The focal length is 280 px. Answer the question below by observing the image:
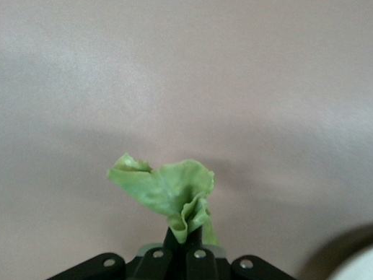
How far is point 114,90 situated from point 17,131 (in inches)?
3.71

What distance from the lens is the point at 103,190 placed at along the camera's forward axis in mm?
257

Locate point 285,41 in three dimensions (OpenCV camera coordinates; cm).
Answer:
(8.6, -8.5, 23.5)

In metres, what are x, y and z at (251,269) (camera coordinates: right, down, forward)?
(0.025, 0.050, 0.106)

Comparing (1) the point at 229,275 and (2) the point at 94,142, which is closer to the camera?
(1) the point at 229,275

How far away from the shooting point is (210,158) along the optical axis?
250 mm

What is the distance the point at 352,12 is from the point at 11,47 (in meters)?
0.296

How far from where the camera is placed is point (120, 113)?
24.9 cm

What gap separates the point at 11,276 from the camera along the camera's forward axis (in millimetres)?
270

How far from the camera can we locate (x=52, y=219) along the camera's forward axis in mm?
262

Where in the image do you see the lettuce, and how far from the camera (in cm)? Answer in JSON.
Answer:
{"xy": [165, 195], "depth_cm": 14.8}

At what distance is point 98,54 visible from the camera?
0.244m

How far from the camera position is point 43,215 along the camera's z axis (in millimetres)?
262

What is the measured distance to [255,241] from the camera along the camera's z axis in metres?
0.256

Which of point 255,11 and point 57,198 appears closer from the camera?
point 255,11

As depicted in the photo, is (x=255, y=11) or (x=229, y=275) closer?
(x=229, y=275)

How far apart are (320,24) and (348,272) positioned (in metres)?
0.220

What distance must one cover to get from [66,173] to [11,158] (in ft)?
0.167
